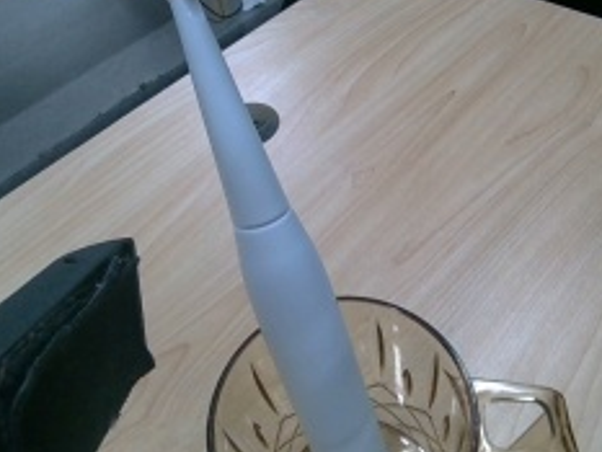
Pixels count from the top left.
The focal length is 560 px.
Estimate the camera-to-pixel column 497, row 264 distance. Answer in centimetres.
29.5 centimeters.
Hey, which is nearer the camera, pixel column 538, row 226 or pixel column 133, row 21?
Pixel column 538, row 226.
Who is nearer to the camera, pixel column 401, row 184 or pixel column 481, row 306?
Pixel column 481, row 306.
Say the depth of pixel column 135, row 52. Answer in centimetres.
157.9 centimeters.
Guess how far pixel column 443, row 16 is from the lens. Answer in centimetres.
44.7 centimeters.
